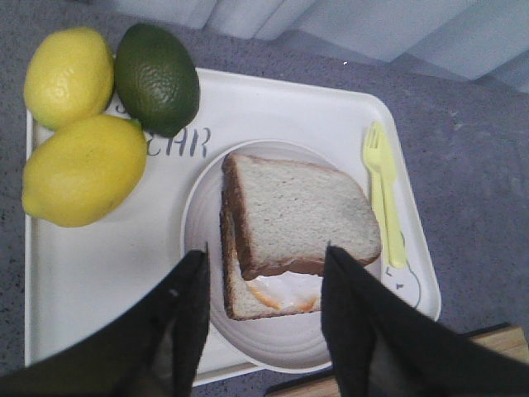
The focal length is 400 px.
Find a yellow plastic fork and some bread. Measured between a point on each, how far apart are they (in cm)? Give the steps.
Yellow plastic fork: at (377, 155), depth: about 46.3 cm
Bread: at (285, 207), depth: about 32.6 cm
Offset in the image plane: about 12.2 cm
Depth offset = 46.3 - 32.6 = 13.7 cm
Distance = sqrt(offset in the image plane^2 + depth offset^2) = sqrt(12.2^2 + 13.7^2) = 18.3 cm
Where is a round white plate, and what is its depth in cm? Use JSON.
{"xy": [287, 343], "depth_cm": 33.8}
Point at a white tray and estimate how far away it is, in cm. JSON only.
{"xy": [88, 272], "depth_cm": 28.7}
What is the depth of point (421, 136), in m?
0.527
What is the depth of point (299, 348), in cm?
33.8
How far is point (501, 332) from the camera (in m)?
0.449
